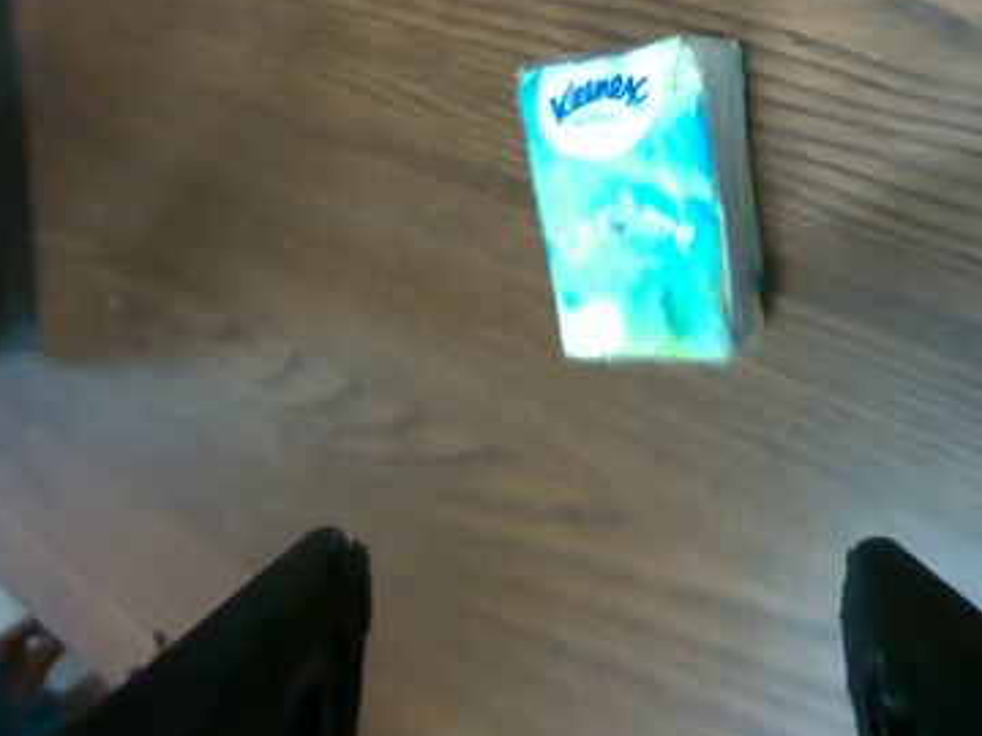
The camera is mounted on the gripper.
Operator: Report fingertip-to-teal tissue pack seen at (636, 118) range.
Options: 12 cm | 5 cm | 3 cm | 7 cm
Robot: 12 cm
